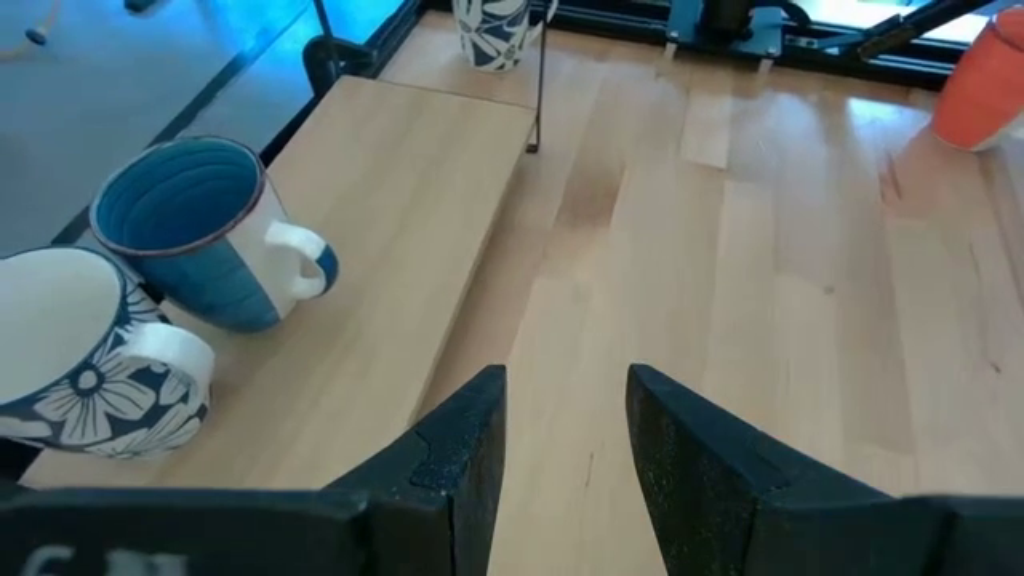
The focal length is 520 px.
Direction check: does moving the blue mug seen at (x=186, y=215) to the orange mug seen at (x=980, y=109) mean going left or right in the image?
Right.
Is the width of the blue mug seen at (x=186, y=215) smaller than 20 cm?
Yes.
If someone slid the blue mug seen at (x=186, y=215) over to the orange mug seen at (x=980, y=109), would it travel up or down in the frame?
Up.
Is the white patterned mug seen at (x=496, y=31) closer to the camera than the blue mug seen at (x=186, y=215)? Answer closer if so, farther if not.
Farther.
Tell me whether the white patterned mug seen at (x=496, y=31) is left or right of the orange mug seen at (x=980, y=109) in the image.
Left.
